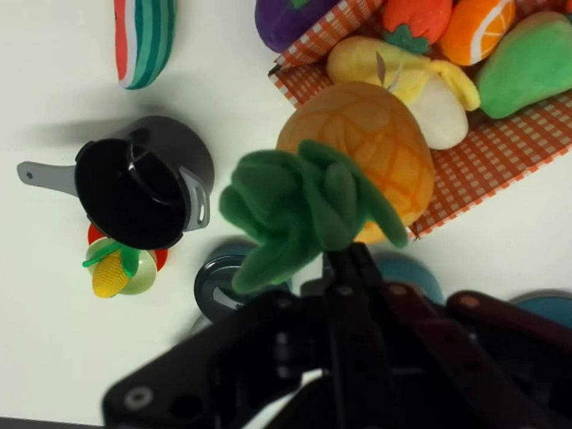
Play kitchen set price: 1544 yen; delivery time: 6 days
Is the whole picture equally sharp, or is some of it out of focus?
Somewhat soft, with the nearby gripper blurry
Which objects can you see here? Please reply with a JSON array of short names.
["toy pineapple", "toy corn cob", "black toy pot", "watermelon slice toy", "purple toy", "peeled banana toy", "red toy with green leaves", "orange toy", "green toy fruit", "checked cloth", "dishes", "black gripper"]
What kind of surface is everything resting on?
The things are resting on a plain white surface.
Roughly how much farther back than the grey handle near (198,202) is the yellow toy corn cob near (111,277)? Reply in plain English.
Just about 2.6 inches.
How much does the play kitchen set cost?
The play kitchen set costs 1544 yen.
